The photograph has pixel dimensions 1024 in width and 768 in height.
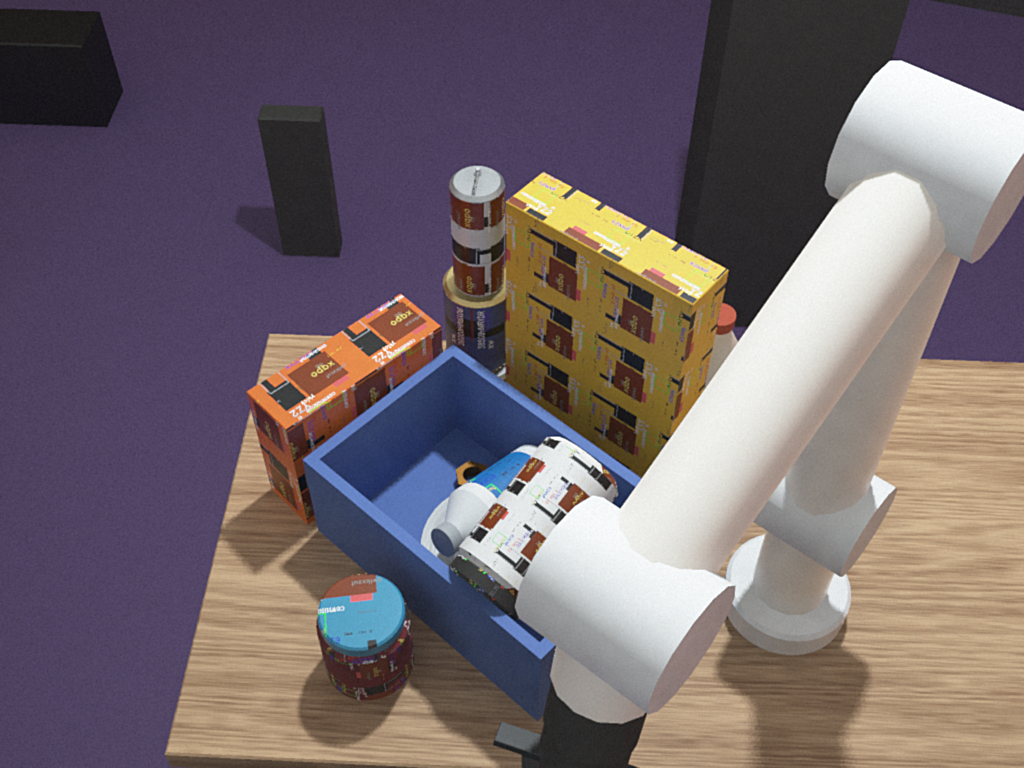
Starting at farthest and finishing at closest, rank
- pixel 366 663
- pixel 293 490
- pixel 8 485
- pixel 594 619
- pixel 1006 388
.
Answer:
pixel 8 485
pixel 1006 388
pixel 293 490
pixel 366 663
pixel 594 619

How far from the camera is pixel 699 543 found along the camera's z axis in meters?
0.67

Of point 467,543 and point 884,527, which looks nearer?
point 467,543

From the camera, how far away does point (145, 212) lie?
276.9 cm

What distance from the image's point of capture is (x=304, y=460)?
1091mm

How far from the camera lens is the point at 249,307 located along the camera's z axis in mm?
2568

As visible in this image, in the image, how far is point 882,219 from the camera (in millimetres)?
675

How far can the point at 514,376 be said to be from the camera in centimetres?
124.7

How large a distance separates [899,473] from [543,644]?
0.48m

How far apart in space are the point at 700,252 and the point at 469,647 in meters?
1.47

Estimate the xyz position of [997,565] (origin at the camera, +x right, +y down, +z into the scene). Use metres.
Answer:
(0.484, 0.181, 1.161)

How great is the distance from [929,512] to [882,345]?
0.47 metres

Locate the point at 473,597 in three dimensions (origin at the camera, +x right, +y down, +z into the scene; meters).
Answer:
(-0.033, 0.183, 0.998)

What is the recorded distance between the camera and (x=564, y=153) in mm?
2923

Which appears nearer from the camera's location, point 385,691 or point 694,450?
point 694,450

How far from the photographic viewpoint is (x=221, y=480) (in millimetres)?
2265

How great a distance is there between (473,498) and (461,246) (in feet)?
0.82
